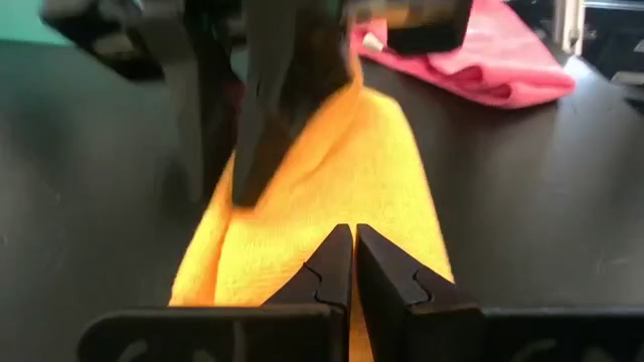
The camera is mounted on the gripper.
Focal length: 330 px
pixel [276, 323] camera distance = 3.5 centimetres
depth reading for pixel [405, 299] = 6.1 centimetres
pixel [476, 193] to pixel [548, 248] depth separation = 2.4 centimetres
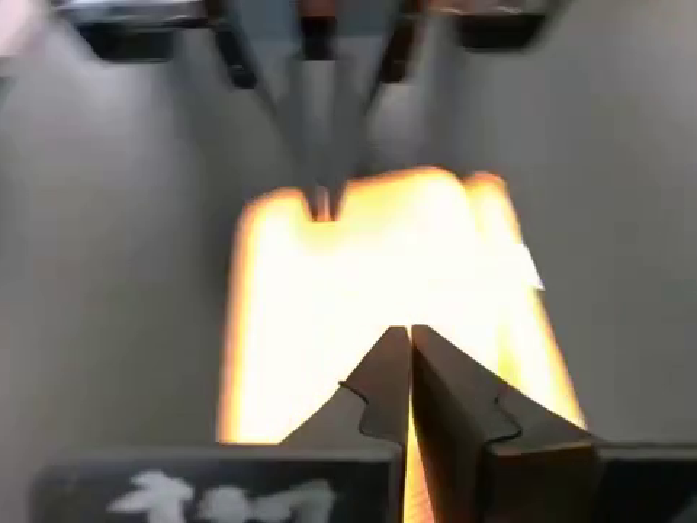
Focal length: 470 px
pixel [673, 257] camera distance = 18.5 centimetres
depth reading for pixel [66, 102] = 28.8 centimetres
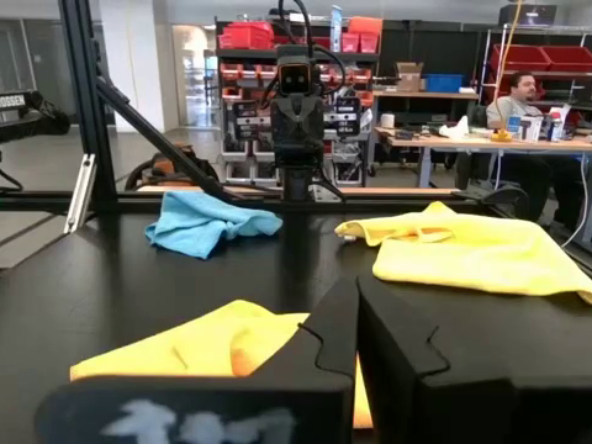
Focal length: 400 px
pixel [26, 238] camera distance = 277.2 centimetres
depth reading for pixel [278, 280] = 49.3 centimetres
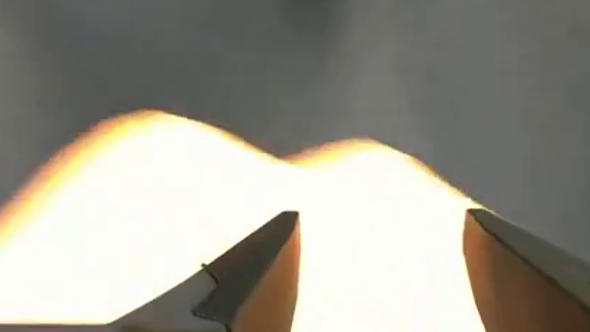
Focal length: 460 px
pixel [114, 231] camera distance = 16.4 centimetres
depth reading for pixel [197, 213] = 16.2 centimetres
